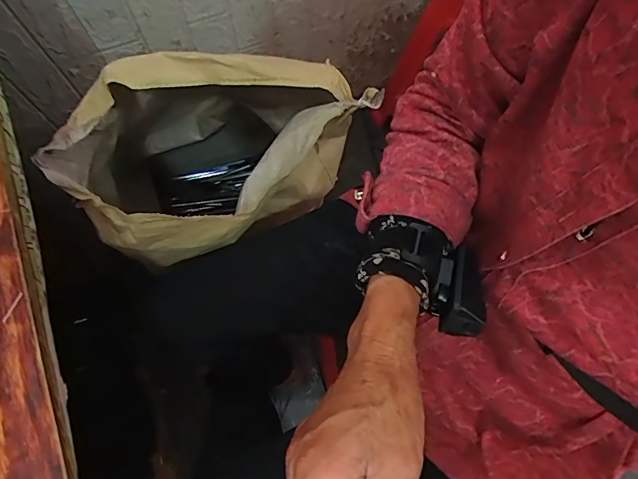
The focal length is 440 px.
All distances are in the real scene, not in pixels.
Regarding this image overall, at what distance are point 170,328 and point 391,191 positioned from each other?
0.78m

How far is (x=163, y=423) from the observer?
38.94 inches

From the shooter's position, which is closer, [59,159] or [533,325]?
[533,325]

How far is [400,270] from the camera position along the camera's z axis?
29.6cm

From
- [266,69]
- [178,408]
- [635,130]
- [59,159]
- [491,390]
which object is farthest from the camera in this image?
[178,408]

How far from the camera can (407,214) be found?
1.037 ft

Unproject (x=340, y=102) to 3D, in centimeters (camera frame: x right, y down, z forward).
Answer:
(2.9, -18.5, 60.0)

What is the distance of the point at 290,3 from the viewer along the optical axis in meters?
0.88

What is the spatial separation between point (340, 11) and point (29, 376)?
3.016ft

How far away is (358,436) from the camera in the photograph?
23.8cm

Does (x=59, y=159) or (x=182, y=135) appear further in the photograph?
(x=182, y=135)

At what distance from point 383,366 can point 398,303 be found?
42 millimetres

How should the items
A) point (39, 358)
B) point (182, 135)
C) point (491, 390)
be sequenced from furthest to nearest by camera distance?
point (182, 135), point (491, 390), point (39, 358)

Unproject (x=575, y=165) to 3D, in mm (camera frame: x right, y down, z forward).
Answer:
(136, -40, 236)

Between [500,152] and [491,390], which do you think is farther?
[491,390]

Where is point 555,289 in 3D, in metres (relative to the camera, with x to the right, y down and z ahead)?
(0.153, 0.033, 0.287)

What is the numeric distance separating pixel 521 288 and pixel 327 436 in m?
0.18

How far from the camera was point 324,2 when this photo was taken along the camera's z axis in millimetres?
910

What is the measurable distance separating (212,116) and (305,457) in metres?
0.73

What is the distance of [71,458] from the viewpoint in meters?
0.27

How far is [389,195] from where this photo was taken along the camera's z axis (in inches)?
13.00

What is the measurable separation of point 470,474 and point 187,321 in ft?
2.36

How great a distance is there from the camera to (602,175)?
220 millimetres
